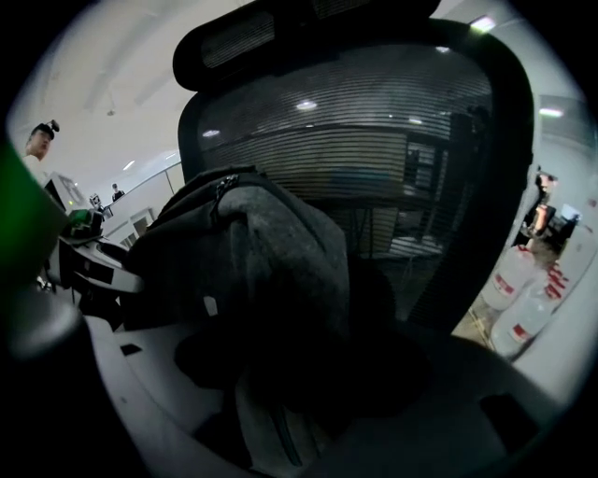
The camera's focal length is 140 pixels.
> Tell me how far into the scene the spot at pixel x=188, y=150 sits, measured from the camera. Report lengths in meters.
Its depth is about 0.214 m.
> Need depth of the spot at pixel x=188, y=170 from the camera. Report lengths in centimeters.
22.6 cm, roughly.
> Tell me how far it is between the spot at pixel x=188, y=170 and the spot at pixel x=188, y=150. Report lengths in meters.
Best guess: 0.042 m.
